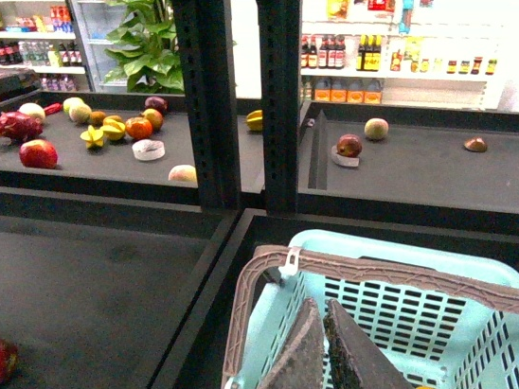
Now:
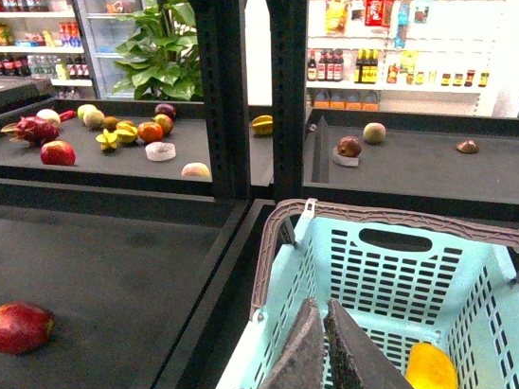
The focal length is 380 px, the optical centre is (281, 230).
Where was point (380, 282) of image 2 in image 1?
[379, 314]
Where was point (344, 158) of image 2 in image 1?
[343, 158]
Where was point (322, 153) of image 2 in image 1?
[320, 153]
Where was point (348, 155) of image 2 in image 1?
[348, 155]
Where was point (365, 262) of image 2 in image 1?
[362, 292]
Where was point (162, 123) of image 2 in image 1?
[151, 119]
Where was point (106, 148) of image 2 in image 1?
[91, 146]
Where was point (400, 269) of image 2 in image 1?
[402, 301]
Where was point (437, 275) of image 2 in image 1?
[444, 309]
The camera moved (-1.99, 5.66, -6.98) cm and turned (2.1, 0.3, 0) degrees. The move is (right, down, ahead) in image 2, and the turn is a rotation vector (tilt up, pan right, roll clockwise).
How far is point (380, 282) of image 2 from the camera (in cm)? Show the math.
Same point in image 1: (379, 314)
Lens distortion: small
With the camera's turn undone = (379, 314) rotated by (-2.1, -0.3, 0) degrees = (378, 329)
Disparity in y = 329 - 282 = 47 px
Pixels from centre = 329 - 230 = 99 px
Depth = (focal length · move down - pixels from centre · move ahead) / disparity = (380 · 5.66 - 99 · (-6.98)) / 47 = (2150.8 - (-691.02)) / 47 = 2841.82 / 47 = 60.5 cm
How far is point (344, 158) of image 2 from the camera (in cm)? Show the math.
Same point in image 1: (343, 158)
Lens distortion: small
With the camera's turn undone = (343, 158) rotated by (-2.1, -0.3, 0) degrees = (341, 172)
Disparity in y = 172 - 158 = 14 px
Pixels from centre = 172 - 230 = -58 px
Depth = (focal length · move down - pixels from centre · move ahead) / disparity = (380 · 5.66 - (-58) · (-6.98)) / 14 = (2150.8 - 404.84) / 14 = 1745.96 / 14 = 124.7 cm
